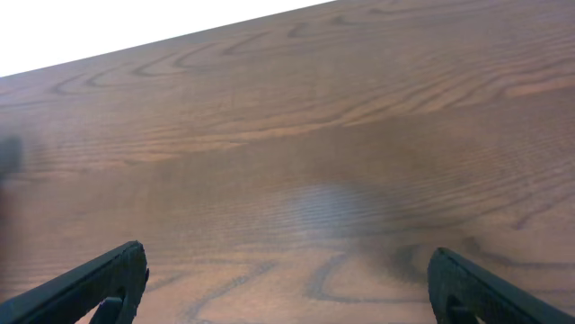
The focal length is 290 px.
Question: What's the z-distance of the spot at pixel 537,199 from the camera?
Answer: 31.6 centimeters

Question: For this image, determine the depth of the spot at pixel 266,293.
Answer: 31.4 centimeters

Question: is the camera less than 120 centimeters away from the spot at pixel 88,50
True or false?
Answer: true

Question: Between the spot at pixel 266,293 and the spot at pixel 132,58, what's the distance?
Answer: 58.3 centimeters

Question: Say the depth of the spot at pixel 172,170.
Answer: 43.6 centimeters

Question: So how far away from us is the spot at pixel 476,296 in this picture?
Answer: 7.2 centimeters

